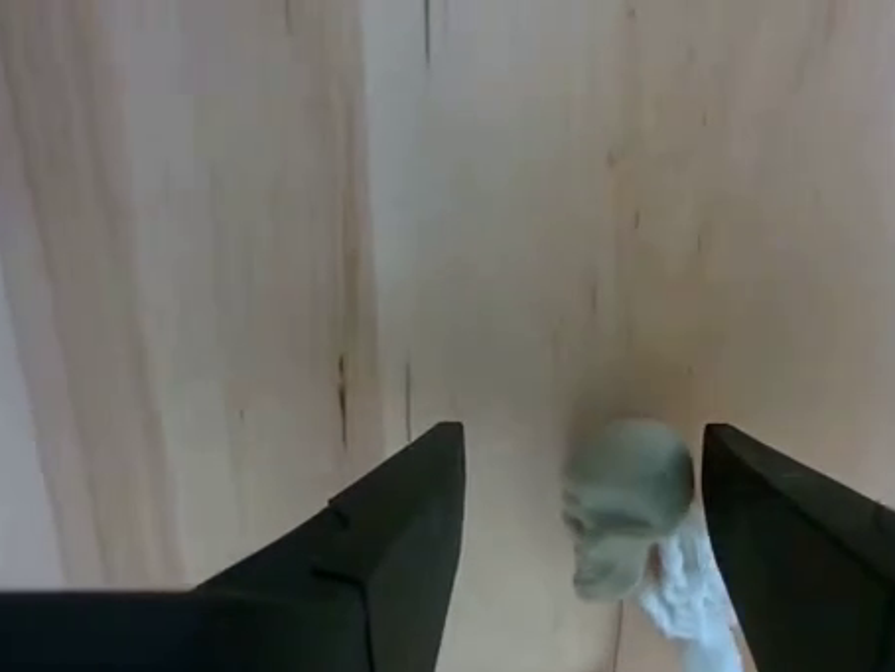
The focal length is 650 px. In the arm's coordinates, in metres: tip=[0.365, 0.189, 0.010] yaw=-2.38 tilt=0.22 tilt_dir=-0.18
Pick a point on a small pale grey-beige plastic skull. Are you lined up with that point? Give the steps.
Small pale grey-beige plastic skull: pixel (623, 517)
Where the gripper would land: (597, 460)
Offset right in the picture: about 0.005 m
Offset up in the picture: about -0.009 m
Picture right, in the arm's axes = (cos(yaw), sin(yaw)) = (cos(-2.38), sin(-2.38)) = (-0.724, -0.690)
Picture up, in the arm's axes = (-sin(yaw), cos(yaw)) = (0.690, -0.724)
Move = offset right * picture right + offset up * picture up = 0.005 * (-0.724, -0.690) + (-0.009) * (0.690, -0.724) = (-0.010, 0.003) m
Goal = tip + move = (0.365, 0.189) + (-0.010, 0.003) = (0.355, 0.192) m
Length of the move = sqrt((-0.010)^2 + 0.003^2) = 0.010 m
Lined up (within 0.02 m)? 0.010 < 0.02, so yes
